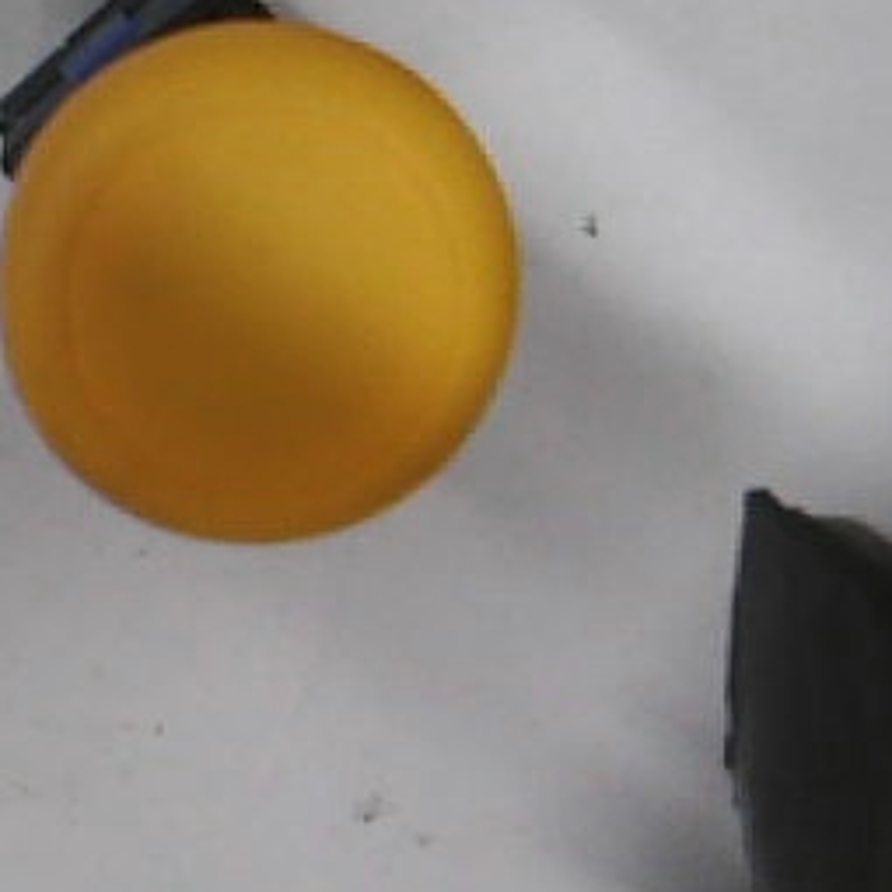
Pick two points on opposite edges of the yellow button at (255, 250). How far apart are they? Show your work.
Actual size: about 3.8 cm
Edge pixels: (56, 450), (425, 81)
Size in pixels = sqrt((425 - 56)^2 + (450 - 81)^2) = 522 px
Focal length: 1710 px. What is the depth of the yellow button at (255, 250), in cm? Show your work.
Distance = focal length * actual size / size in pixels = 1710 * 3.8 / 522 = 12.4 cm
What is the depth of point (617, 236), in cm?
20.6
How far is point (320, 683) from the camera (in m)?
0.21
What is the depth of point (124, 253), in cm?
12.2
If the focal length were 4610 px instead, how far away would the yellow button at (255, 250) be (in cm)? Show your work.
Distance = focal length * actual size / size in pixels = 4610 * 3.8 / 522 = 33.6 cm
